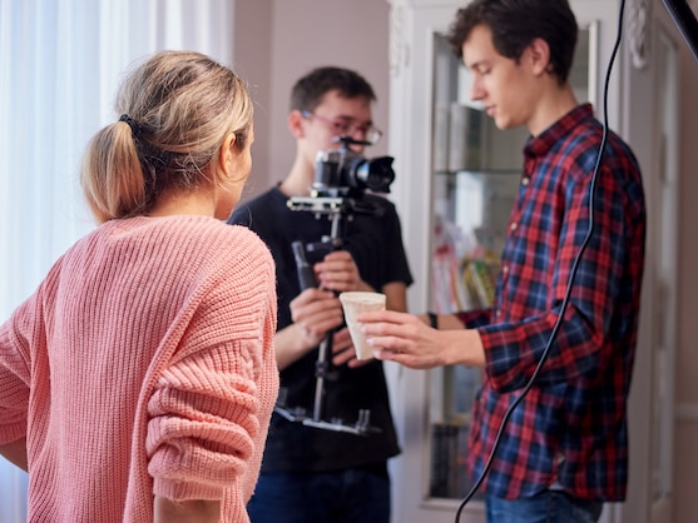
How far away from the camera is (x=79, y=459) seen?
1.10m

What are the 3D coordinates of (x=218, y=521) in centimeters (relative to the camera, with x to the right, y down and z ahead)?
(-15, 29, 105)

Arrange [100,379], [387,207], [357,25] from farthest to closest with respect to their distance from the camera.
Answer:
[357,25] > [387,207] > [100,379]

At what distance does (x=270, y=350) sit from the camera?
114 cm

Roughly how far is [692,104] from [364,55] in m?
1.03

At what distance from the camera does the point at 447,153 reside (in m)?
2.45

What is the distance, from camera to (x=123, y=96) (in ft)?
3.86

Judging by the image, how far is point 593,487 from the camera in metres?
1.76

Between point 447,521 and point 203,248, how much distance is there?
1.51m

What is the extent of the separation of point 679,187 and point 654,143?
576mm

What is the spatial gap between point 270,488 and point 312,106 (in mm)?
874

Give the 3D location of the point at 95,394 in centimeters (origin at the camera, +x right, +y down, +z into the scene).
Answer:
(-29, 15, 107)

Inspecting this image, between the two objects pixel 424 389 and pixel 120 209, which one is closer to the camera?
pixel 120 209

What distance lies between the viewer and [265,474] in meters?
1.95

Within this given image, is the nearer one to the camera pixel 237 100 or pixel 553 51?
pixel 237 100

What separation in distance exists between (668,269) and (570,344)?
1.15 metres

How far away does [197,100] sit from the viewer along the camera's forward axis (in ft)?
3.72

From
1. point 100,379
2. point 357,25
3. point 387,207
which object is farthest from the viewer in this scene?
point 357,25

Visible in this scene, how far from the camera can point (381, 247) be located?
2.14 m

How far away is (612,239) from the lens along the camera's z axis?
1.69 m

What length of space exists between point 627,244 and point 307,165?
0.75 meters

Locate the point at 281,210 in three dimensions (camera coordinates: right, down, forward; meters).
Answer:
(-0.15, -0.11, 2.04)
